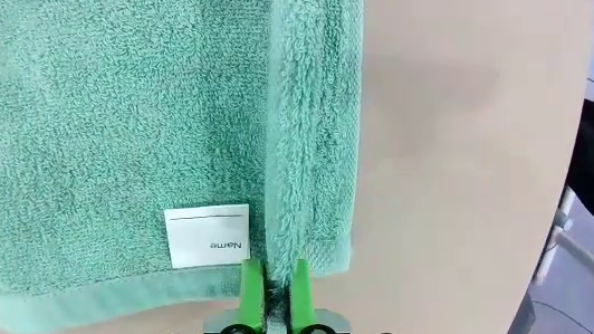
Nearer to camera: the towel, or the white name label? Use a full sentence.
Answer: Between the towel and the white name label, the one closer to the camera is the towel.
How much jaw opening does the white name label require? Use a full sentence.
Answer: The real width of the white name label is roughly 3.1 cm.
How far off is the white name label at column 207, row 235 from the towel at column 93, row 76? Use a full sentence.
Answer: Measured point to point, the towel and the white name label are 7.1 cm apart.
